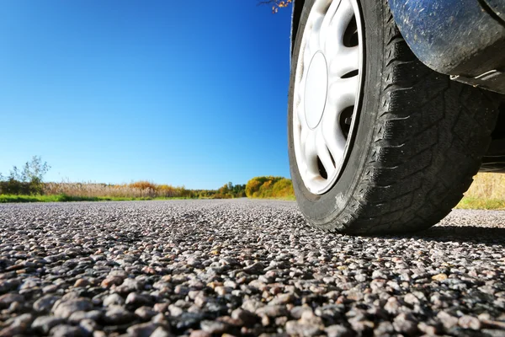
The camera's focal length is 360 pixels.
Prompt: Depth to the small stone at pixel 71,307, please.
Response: Approximately 12.0 cm.

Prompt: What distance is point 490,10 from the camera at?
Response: Depth: 12.4 cm.

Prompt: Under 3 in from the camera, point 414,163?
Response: Nope.

